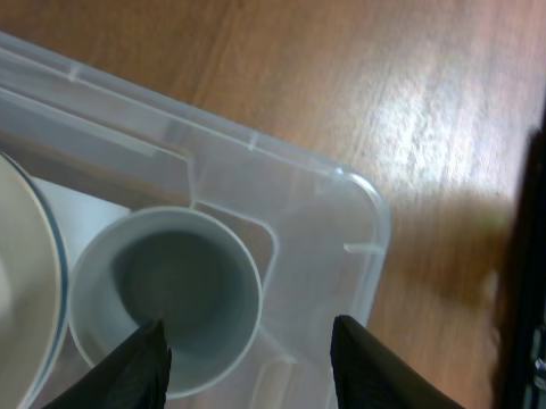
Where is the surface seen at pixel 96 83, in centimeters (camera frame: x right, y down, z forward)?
(-7.6, -5.2, 15.4)

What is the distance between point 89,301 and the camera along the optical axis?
0.170 m

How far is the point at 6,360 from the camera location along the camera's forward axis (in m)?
0.215

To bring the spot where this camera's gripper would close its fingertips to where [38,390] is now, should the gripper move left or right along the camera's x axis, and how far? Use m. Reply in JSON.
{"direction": "left", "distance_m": 0.121}

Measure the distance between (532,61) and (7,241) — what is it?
0.487m

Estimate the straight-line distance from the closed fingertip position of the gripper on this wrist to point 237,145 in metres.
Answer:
0.092

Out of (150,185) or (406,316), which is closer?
(150,185)

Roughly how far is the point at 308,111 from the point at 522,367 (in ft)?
0.915

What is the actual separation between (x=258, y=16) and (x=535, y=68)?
28.4 cm

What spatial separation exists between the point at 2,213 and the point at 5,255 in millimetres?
31

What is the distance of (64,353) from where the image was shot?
248 mm

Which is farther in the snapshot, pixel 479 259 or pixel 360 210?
pixel 479 259

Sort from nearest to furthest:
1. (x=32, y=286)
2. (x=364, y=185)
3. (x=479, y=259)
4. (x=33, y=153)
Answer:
(x=364, y=185) < (x=32, y=286) < (x=33, y=153) < (x=479, y=259)

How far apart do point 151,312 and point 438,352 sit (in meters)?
0.243

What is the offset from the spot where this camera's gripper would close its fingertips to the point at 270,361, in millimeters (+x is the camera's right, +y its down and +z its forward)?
(4, 86, 186)

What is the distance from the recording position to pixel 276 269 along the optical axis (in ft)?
0.959

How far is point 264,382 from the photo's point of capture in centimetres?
27.8

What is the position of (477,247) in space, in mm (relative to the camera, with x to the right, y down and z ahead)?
(182, 38, 338)

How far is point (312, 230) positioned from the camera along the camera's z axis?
0.304m

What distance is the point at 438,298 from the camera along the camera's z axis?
0.322m

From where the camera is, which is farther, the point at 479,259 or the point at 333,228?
the point at 479,259

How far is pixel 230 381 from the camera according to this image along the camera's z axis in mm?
272

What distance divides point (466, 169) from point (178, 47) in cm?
27.8

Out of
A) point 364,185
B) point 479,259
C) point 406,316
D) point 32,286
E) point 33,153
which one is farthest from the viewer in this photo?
point 479,259

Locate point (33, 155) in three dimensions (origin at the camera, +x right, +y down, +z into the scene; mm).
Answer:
(-177, -37, 262)

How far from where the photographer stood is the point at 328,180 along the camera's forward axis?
166mm

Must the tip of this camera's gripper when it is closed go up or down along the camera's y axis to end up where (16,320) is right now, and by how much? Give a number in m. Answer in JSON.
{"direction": "down", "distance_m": 0.040}
